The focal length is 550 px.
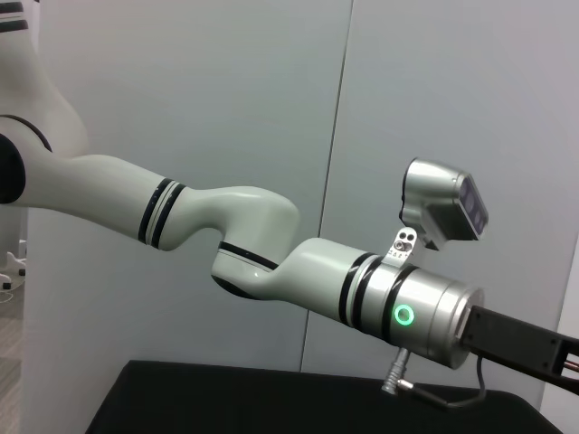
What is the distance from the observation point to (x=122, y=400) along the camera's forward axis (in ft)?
2.03

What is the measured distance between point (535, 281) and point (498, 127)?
8.87 inches

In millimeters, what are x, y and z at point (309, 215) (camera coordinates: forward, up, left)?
(745, 4, -19)

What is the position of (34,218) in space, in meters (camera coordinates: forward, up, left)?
(0.714, 0.000, 0.337)

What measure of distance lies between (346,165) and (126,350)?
391 mm

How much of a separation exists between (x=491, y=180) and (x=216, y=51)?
0.41 meters

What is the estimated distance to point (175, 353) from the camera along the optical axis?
0.76 metres

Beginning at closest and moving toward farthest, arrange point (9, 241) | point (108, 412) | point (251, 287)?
point (251, 287) < point (108, 412) < point (9, 241)

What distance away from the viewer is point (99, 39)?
684mm

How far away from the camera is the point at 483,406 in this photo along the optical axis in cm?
75.9

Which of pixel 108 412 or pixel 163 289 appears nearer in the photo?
pixel 108 412

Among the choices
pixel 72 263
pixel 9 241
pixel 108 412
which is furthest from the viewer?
pixel 9 241

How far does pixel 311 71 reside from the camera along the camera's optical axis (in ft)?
2.34

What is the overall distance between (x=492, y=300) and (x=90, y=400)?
22.67 inches

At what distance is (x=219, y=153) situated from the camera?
2.364ft

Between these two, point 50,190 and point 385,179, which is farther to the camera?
point 385,179

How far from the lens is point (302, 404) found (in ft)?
2.22

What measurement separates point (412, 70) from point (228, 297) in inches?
15.42

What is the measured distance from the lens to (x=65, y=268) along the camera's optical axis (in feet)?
2.38

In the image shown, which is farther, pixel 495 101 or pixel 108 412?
pixel 495 101

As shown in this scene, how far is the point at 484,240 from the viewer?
774 mm

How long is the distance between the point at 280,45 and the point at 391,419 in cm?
49.0

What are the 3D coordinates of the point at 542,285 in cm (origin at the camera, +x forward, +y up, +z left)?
(78.8, -9.5, -35.2)
